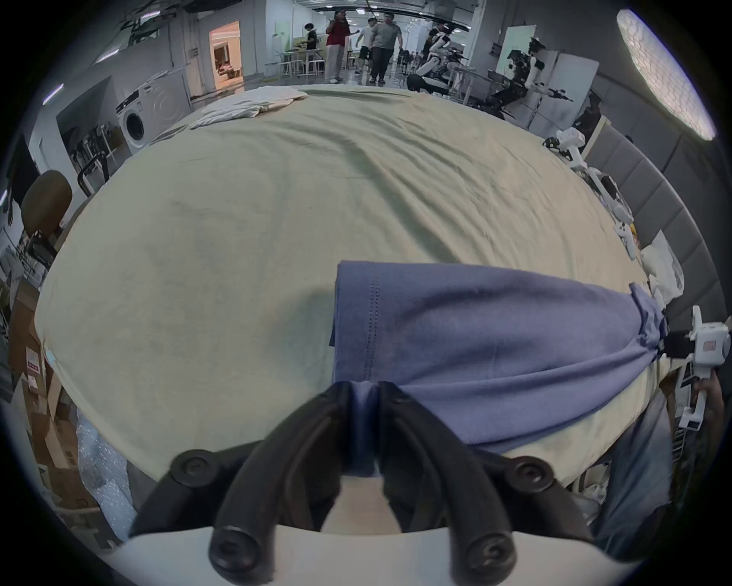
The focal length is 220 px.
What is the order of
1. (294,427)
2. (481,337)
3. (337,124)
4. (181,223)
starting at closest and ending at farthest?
(294,427) < (481,337) < (181,223) < (337,124)

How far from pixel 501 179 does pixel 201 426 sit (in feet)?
1.46

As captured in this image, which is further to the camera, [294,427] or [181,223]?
[181,223]

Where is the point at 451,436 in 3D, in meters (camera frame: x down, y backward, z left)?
(0.050, -0.061, -0.030)

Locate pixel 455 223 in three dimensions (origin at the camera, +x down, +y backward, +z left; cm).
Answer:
(-6.9, -19.4, -8.7)

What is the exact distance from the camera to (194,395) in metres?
0.10

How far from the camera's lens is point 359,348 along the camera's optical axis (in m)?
0.12

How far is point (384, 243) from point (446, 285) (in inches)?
2.67

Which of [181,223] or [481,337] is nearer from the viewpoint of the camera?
[481,337]

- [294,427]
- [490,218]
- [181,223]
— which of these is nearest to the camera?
[294,427]

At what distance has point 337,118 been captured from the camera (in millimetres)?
304

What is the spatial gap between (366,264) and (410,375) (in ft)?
0.24

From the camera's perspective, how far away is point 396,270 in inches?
4.85

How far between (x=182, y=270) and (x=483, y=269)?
23.6 cm

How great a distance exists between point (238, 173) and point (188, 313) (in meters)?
0.18

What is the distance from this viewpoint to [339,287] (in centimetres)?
11.7

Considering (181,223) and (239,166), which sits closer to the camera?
(181,223)

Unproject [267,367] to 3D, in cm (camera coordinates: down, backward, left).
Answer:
(4.5, -11.8, 6.0)

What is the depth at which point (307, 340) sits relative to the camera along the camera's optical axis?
0.424ft

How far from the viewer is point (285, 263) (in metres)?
0.15

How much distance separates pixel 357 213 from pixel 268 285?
9.9 centimetres

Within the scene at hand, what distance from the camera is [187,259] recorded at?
0.14 metres

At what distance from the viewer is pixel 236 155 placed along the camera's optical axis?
0.23 metres
